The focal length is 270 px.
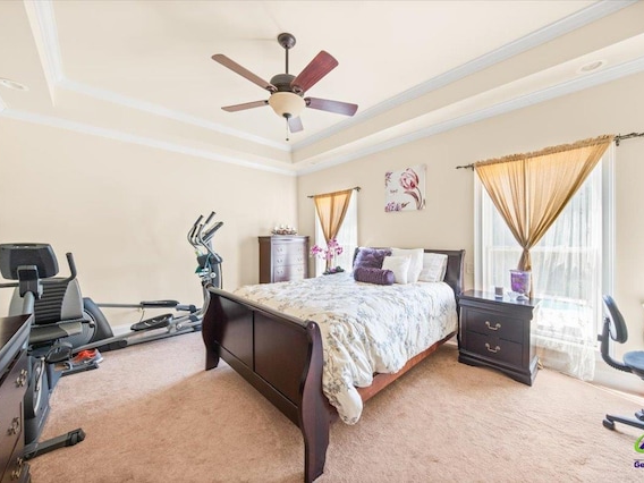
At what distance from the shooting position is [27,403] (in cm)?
182

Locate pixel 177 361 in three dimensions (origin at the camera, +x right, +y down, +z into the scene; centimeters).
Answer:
(-159, 132, 305)

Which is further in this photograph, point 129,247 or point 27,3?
point 129,247

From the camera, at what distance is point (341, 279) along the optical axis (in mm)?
3520

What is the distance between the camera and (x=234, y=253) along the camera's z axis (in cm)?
494

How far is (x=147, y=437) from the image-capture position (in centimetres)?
191

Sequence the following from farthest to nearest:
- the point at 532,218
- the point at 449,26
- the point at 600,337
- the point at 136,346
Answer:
the point at 136,346 → the point at 532,218 → the point at 449,26 → the point at 600,337

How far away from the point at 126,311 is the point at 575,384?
523cm

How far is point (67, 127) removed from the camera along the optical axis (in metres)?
3.49

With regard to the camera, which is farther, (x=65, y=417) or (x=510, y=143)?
(x=510, y=143)

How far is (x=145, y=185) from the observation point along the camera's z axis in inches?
158

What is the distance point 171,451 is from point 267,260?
3302 mm

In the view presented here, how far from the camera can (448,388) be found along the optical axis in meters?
2.39

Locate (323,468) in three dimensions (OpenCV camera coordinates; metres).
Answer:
(0.01, 1.33, 1.59)

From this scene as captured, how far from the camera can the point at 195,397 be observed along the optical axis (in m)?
2.36

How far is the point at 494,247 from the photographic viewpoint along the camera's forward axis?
311cm

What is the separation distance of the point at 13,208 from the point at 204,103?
2.47 metres

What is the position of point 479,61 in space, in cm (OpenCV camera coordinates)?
(157, -179, 266)

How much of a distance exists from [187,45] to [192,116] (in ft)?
5.16

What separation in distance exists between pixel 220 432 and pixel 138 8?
3.25 meters

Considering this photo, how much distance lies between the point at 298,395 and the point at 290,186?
4752 millimetres

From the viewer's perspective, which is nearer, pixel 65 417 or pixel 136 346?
pixel 65 417

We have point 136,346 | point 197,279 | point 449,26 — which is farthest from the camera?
point 197,279
